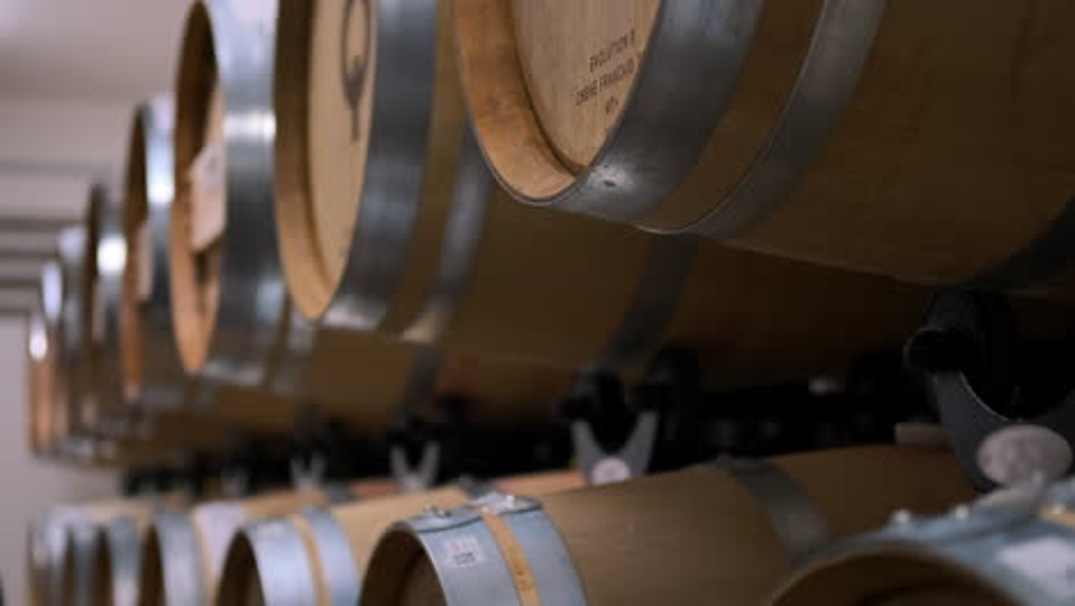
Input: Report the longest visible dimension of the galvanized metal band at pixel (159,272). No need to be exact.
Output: 0.6 meters
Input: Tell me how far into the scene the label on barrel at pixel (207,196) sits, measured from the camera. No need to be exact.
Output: 3.3 meters
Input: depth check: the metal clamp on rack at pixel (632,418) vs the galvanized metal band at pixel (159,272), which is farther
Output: the galvanized metal band
